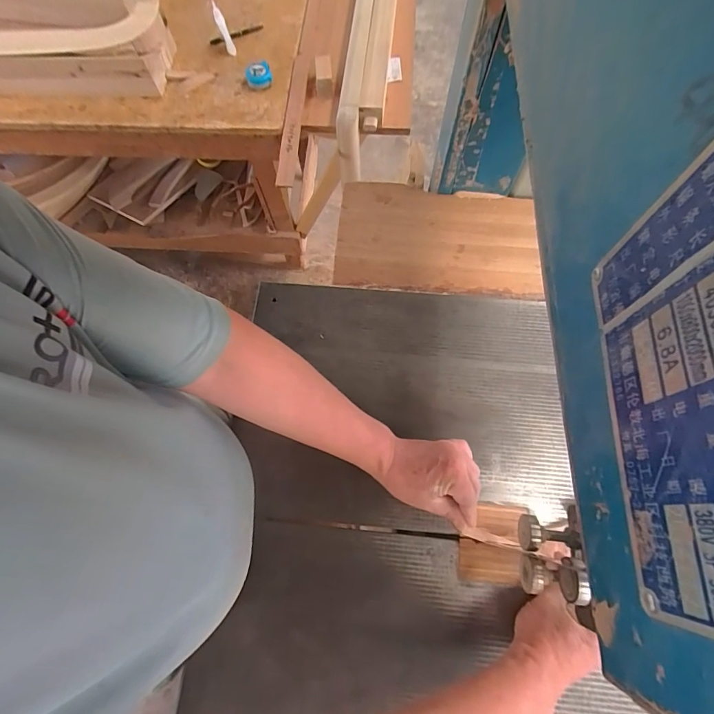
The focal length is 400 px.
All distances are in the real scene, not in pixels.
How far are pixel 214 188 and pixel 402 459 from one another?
127.4 centimetres

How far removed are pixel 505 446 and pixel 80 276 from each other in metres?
0.483

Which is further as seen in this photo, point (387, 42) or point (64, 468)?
point (387, 42)

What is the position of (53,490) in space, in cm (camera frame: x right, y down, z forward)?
(-14.5, 6.4, 19.0)

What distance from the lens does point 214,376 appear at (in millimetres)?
363

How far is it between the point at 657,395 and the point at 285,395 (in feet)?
1.033

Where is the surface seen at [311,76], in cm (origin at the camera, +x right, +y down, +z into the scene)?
(-9.8, -61.3, 86.7)

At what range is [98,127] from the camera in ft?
2.871

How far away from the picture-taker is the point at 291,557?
479 millimetres

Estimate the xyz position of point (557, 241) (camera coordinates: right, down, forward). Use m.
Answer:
(0.101, -0.058, 0.199)

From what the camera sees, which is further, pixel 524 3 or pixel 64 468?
pixel 524 3

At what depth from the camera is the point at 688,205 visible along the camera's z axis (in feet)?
0.373

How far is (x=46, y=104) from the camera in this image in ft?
2.912

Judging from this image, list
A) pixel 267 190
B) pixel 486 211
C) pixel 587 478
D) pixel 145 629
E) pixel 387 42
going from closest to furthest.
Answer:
pixel 587 478 < pixel 145 629 < pixel 486 211 < pixel 387 42 < pixel 267 190

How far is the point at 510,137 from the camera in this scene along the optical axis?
1.792 feet

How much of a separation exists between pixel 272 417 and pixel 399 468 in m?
0.153

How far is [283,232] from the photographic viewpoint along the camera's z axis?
134.2 cm

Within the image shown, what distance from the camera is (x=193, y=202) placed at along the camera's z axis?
1.342m

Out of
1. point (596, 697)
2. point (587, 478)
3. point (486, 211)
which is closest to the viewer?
point (587, 478)

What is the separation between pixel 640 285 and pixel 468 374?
42.8cm

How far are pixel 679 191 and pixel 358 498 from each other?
0.454 m

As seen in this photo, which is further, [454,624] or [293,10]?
[293,10]

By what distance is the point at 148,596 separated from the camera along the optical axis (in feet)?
0.778
